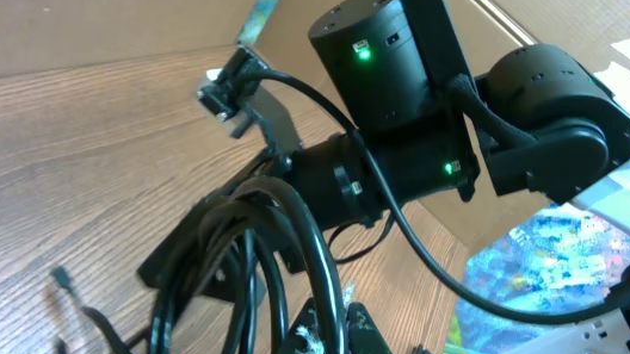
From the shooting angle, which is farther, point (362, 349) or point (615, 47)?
point (615, 47)

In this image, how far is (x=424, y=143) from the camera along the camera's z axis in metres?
0.221

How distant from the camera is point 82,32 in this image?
63.3 cm

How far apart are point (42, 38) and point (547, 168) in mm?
679

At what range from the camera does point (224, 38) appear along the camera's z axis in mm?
950

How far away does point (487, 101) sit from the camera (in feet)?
0.735

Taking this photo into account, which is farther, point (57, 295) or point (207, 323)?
point (207, 323)

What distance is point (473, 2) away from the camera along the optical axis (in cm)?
76.6

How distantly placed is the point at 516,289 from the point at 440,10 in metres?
0.992

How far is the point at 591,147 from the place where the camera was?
0.181 meters

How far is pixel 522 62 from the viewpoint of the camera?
21.8cm

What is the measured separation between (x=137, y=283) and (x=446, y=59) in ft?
1.501

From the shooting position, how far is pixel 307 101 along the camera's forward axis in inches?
39.98

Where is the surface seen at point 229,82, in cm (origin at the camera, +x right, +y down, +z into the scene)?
(-5.0, -5.6, 23.3)

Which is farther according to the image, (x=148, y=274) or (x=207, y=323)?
(x=207, y=323)

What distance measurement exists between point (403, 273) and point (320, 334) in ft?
2.448

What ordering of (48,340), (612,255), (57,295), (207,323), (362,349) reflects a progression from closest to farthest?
(362,349)
(48,340)
(57,295)
(207,323)
(612,255)

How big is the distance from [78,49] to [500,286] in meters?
1.062

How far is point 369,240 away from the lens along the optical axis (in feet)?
2.590

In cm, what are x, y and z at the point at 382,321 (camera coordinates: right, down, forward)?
(11.8, 25.1, 66.3)

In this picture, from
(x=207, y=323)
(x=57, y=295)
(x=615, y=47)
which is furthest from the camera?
(x=615, y=47)

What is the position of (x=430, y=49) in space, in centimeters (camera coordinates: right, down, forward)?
(5.9, -6.5, 19.4)

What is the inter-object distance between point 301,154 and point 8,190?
1.413 feet
